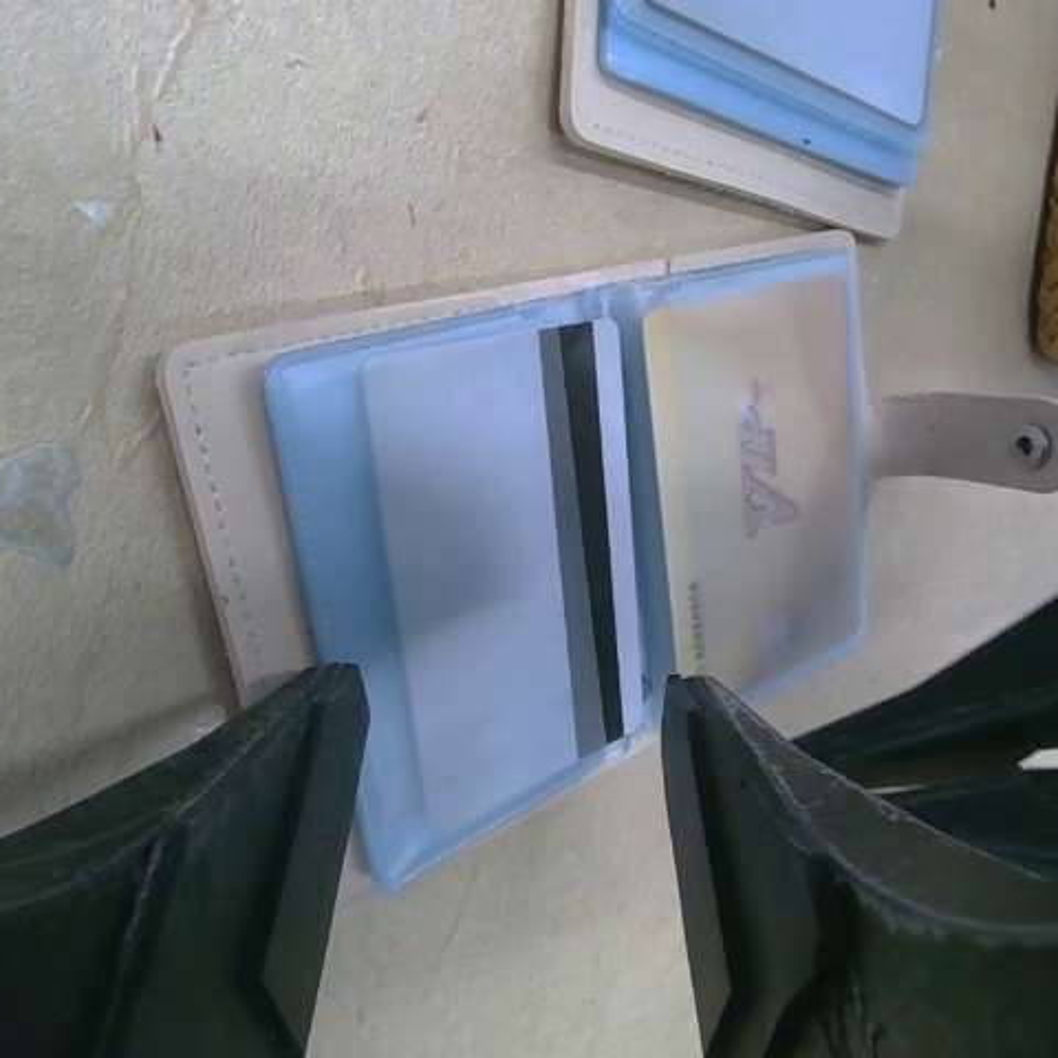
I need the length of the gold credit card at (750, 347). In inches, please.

3.4 inches

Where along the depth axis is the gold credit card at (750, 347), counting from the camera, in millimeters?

194 millimeters

